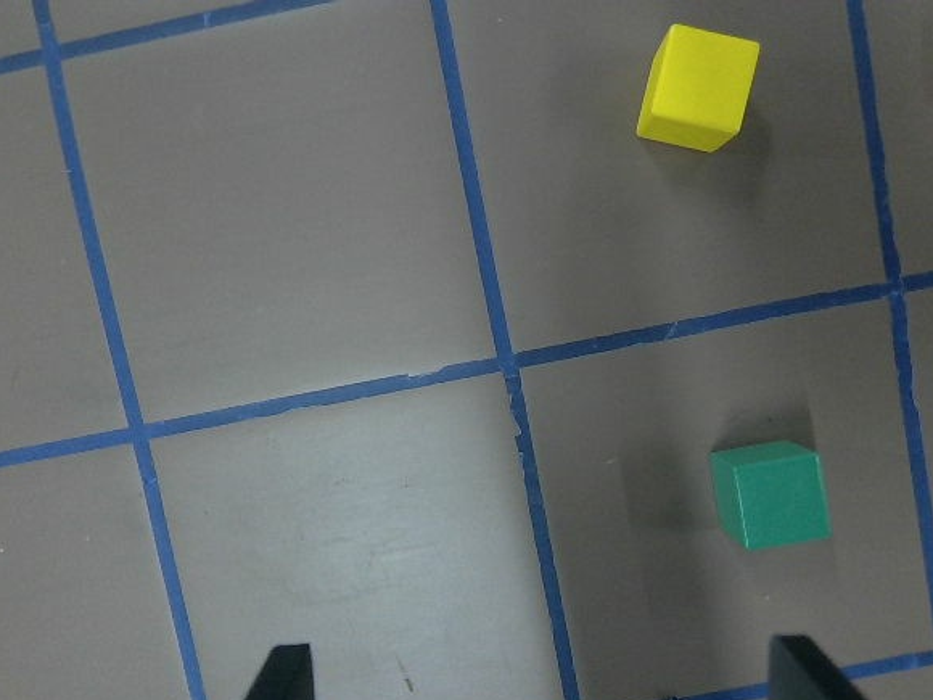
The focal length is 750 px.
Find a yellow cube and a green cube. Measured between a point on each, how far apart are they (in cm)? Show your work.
Yellow cube: pixel (697, 90), depth ≈ 39.9 cm
Green cube: pixel (769, 494), depth ≈ 42.2 cm
Gap across the image ≈ 22.5 cm
Depth gap = 42.2 - 39.9 = 2.3 cm
Total distance = sqrt(gap across the image^2 + depth gap^2) = sqrt(22.5^2 + 2.3^2) = 22.6 cm
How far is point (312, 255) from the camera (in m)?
0.46
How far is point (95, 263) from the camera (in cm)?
46.5
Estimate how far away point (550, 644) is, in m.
0.48
